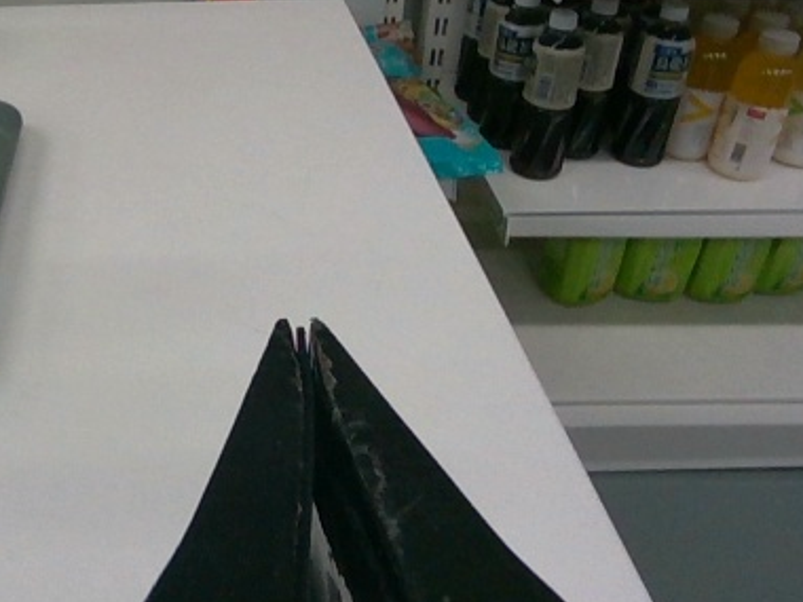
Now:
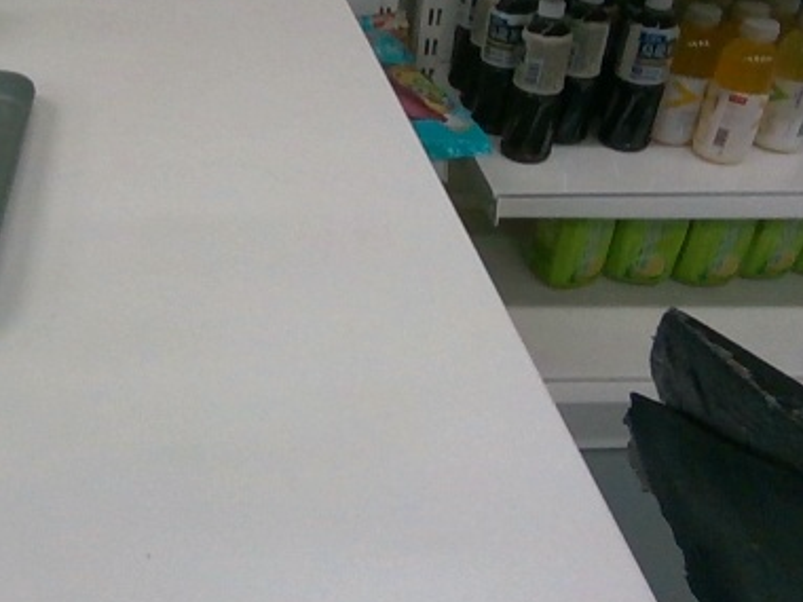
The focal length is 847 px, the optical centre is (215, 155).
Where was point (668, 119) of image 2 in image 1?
[683, 133]
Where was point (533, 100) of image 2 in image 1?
[544, 115]
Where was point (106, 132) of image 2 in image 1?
[99, 166]
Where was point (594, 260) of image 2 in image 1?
[606, 277]
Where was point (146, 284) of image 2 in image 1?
[142, 344]
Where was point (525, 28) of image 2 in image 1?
[535, 40]
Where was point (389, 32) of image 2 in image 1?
[394, 43]
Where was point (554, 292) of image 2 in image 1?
[565, 310]
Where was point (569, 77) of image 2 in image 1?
[581, 90]
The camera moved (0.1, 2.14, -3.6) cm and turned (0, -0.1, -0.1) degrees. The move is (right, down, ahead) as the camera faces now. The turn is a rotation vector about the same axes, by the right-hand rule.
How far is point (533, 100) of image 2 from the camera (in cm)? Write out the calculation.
In image 1: (544, 115)
Lens distortion: small
Without the rotation = (544, 115) rotated by (0, 0.1, 0.1) degrees = (546, 116)
Disparity in y = 116 - 100 = 16 px
Pixels from centre = 116 - 155 = -39 px
Depth = (focal length * move down - pixels from centre * move ahead) / disparity = (847 * 2.14 - (-39) * (-3.6)) / 16 = (1812.58 - 140.4) / 16 = 1672.18 / 16 = 104.5 cm
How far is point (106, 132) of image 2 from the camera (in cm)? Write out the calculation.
In image 1: (99, 166)
Lens distortion: small
Without the rotation = (99, 166) rotated by (0, 0.1, 0.1) degrees = (100, 166)
Disparity in y = 166 - 132 = 34 px
Pixels from centre = 166 - 155 = 11 px
Depth = (focal length * move down - pixels from centre * move ahead) / disparity = (847 * 2.14 - 11 * (-3.6)) / 34 = (1812.58 - (-39.6)) / 34 = 1852.18 / 34 = 54.5 cm
